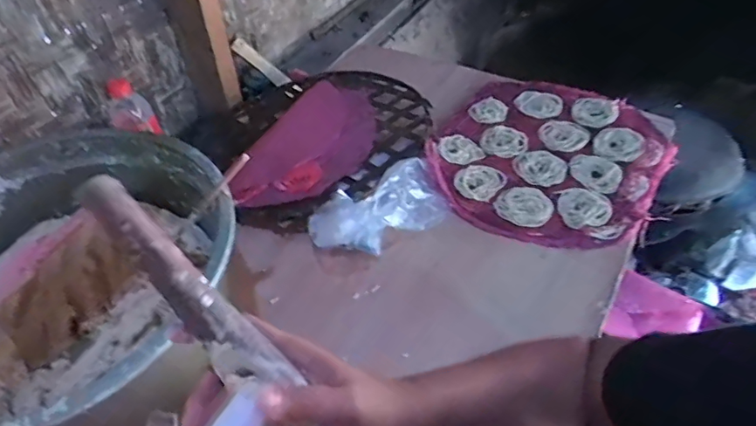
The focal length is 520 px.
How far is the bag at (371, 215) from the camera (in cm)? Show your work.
Edges: (316, 245), (434, 182)
Physical size ≈ 18.7 cm
Size in the image = sqrt((434 - 316)^2 + (245 - 182)^2) = 134 px
Depth = focal length * physical size / size in the image = 520 * 18.7 / 134 = 72.6 cm
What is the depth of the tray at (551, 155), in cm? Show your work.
Edges: (428, 139), (654, 196)
Physical size ≈ 37.0 cm
Size in the image = sqrt((654 - 428)^2 + (196 - 139)^2) = 233 px
Depth = focal length * physical size / size in the image = 520 * 37.0 / 233 = 82.6 cm
